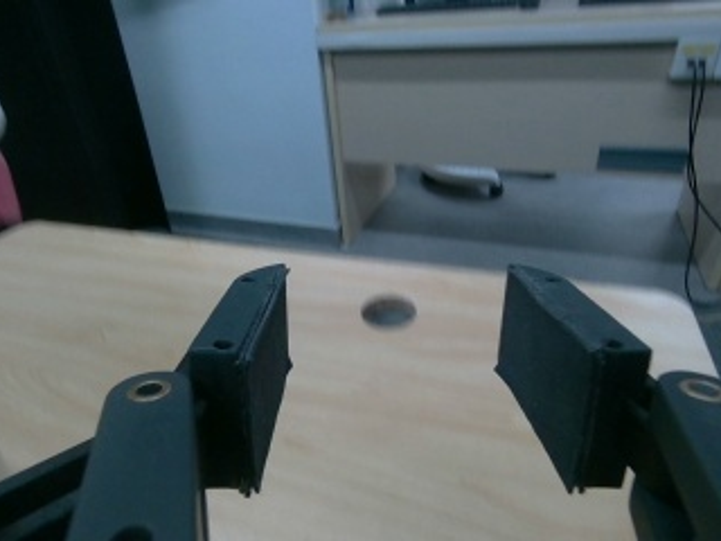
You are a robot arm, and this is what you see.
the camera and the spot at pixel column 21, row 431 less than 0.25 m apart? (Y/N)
N

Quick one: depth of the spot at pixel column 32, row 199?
1.53 m

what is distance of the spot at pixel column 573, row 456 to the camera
0.08 m

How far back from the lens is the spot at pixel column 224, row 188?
1.80 m

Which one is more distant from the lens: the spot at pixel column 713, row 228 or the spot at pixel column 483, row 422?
the spot at pixel column 713, row 228

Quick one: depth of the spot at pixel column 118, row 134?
1.52 m

